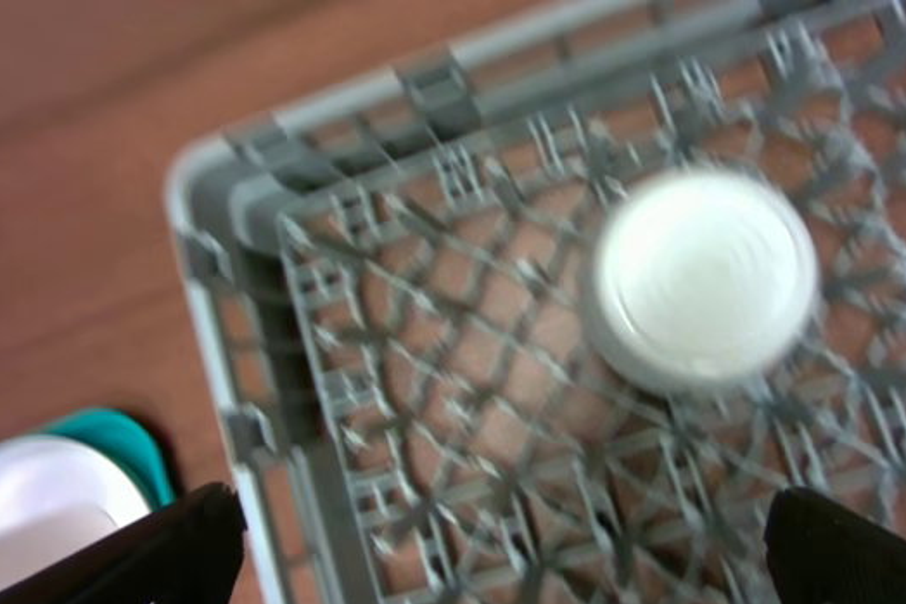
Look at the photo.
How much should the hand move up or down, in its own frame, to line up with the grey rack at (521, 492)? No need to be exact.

It's 17 cm down in the gripper's frame.

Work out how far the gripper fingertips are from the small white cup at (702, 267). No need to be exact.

It measures 19 cm.

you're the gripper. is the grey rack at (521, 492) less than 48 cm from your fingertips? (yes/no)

yes

